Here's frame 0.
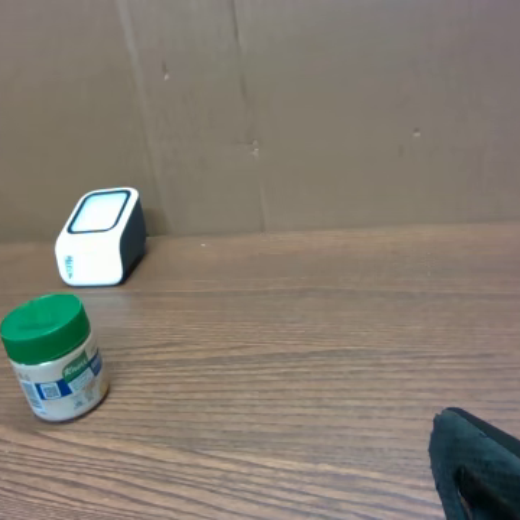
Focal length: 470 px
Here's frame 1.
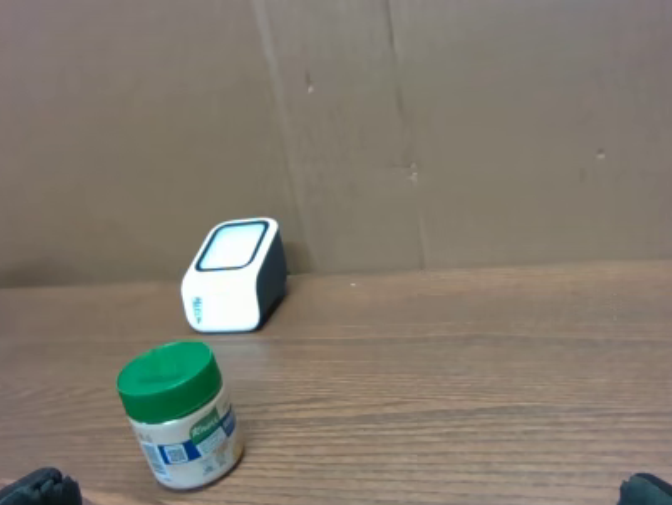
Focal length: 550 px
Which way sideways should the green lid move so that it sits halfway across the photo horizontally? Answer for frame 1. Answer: right
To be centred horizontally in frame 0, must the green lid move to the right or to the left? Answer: right
